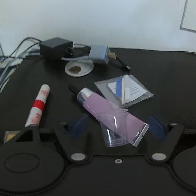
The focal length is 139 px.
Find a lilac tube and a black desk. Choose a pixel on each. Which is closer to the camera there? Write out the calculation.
Lilac tube: at (98, 105), depth ≈ 18.0 cm
Black desk: at (173, 77), depth ≈ 26.1 cm
Depths: 18.0 < 26.1
Closer: lilac tube
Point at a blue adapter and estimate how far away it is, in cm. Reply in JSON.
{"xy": [99, 53], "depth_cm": 24.8}
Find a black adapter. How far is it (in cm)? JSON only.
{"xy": [55, 47], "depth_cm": 25.0}
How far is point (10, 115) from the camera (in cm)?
16.7
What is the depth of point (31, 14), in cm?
27.6
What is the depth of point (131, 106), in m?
0.203
